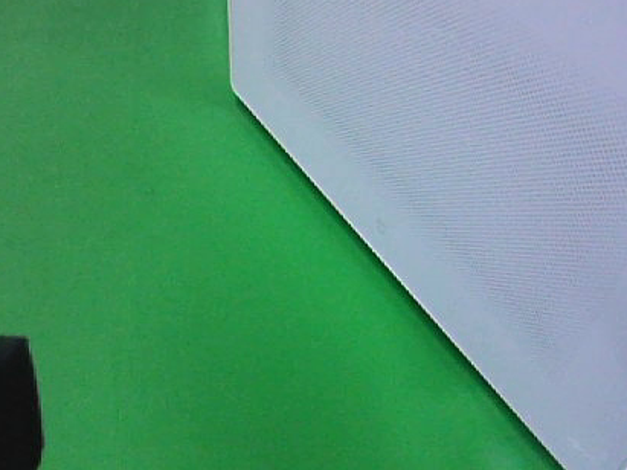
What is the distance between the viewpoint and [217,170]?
50.5cm

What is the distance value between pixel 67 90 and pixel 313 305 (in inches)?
10.03

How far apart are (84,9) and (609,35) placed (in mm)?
482

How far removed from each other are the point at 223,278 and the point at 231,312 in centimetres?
2.4

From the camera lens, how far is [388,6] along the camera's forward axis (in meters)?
0.335

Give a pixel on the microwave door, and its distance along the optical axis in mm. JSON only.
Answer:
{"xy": [533, 150], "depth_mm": 292}

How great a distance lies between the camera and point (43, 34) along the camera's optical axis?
1.936 ft

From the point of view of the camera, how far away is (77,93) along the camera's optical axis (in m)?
0.548

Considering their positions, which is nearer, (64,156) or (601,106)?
(601,106)

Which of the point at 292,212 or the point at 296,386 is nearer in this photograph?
the point at 296,386

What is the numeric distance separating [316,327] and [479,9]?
212 mm

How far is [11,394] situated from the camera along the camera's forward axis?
0.114m

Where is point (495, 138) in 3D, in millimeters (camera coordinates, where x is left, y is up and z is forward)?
(-75, 40, 309)

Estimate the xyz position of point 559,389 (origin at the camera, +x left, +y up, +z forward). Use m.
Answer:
(-0.113, -0.071, 0.348)

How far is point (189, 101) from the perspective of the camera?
54.7cm

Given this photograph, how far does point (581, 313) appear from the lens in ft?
1.012

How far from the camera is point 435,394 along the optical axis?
407 millimetres

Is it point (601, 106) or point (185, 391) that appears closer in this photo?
point (601, 106)
